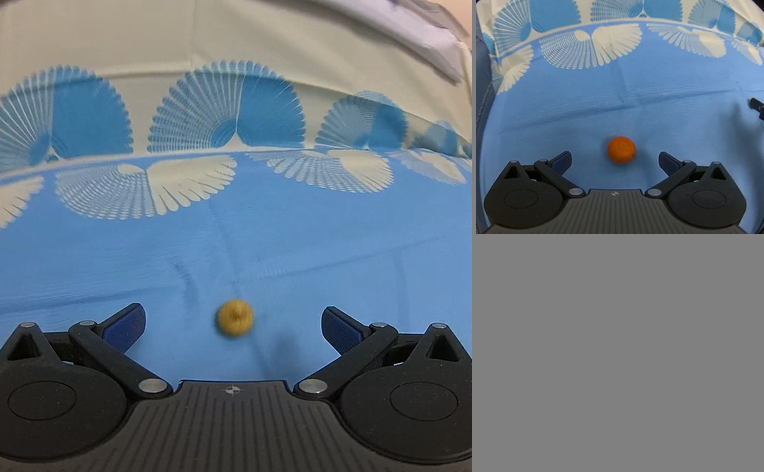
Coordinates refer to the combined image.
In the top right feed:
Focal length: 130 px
the orange located at [621, 152], width
(a) 21 millimeters
(b) 38 millimeters
(c) 69 millimeters
Answer: b
Guess how far the orange located at [621, 152] is from the lens.
(a) 166 millimeters
(b) 35 millimeters
(c) 76 millimeters
Answer: a
